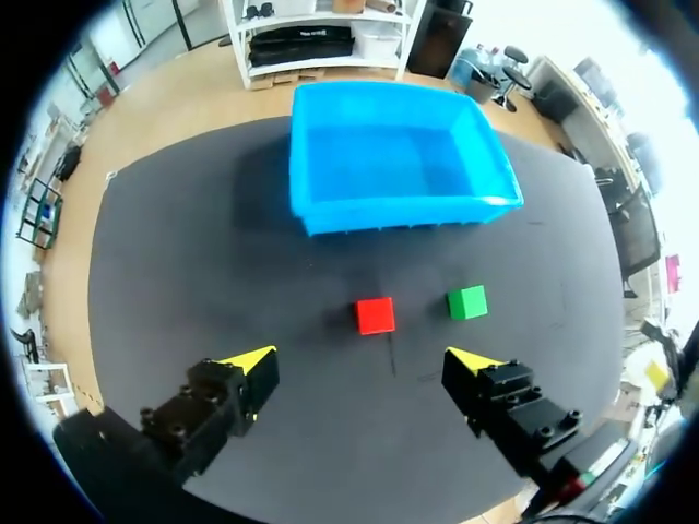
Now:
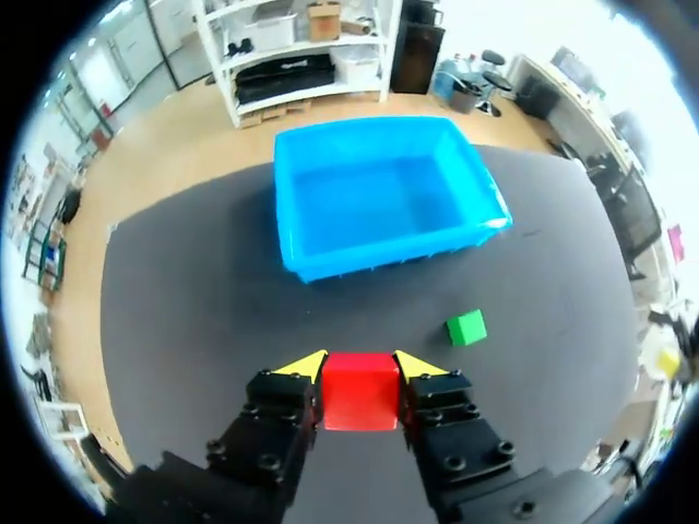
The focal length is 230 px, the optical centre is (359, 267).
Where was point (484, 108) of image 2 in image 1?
[500, 101]
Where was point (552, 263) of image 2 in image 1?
[553, 255]
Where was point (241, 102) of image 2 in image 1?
[254, 64]
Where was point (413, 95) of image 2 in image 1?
[430, 77]
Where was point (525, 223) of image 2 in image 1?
[531, 213]
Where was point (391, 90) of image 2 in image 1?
[408, 69]
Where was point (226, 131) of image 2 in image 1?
[236, 91]
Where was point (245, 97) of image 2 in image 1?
[258, 60]
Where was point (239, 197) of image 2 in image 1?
[249, 146]
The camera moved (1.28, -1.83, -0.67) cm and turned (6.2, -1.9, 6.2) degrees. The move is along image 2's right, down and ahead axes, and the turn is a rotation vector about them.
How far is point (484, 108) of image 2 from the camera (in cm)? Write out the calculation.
Same point in image 1: (500, 101)
Lens distortion: too large to triangulate
Depth: about 151.9 cm
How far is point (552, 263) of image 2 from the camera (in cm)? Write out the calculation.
Same point in image 1: (553, 255)
Lens distortion: too large to triangulate
Depth: about 26.7 cm
